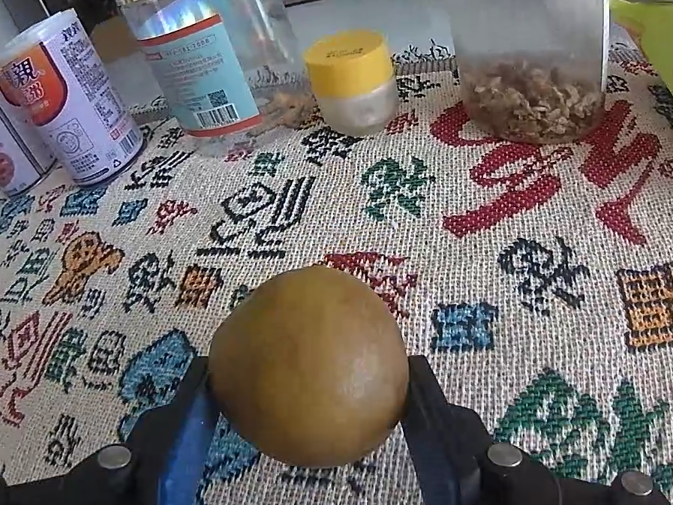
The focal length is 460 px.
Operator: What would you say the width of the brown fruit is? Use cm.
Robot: 4.5 cm
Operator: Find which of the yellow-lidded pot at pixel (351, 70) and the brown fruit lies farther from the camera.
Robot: the yellow-lidded pot
